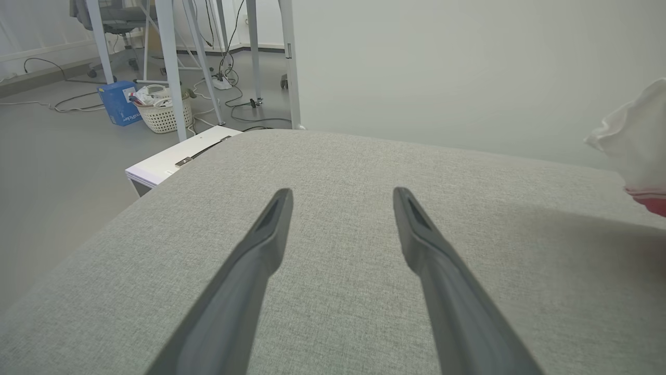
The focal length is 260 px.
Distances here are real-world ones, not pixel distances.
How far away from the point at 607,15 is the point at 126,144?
5.363 ft

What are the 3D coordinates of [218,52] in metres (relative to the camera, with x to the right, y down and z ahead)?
(-1.073, -1.180, 2.336)

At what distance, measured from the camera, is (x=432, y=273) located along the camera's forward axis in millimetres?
72

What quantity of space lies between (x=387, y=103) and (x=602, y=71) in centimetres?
40.1

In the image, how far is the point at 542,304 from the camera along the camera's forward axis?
0.594 feet

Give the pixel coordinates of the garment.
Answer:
(632,138)

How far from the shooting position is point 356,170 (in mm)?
325

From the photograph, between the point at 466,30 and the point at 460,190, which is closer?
the point at 460,190

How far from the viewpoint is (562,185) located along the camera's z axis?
0.303 metres

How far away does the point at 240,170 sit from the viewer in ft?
1.109

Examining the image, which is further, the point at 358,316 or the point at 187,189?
the point at 187,189

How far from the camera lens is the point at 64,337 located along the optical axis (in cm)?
17.0

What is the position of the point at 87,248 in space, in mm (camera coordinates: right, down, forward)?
(-246, 69, 243)

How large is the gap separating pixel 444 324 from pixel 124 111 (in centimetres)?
168.8

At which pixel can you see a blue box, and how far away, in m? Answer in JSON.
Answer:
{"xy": [120, 102], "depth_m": 1.249}

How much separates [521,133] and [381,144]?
36.9 centimetres

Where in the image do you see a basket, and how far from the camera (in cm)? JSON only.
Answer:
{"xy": [164, 111], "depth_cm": 116.7}

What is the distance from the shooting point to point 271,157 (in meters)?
0.362

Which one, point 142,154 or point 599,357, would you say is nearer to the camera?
point 599,357

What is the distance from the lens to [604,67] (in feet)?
1.426
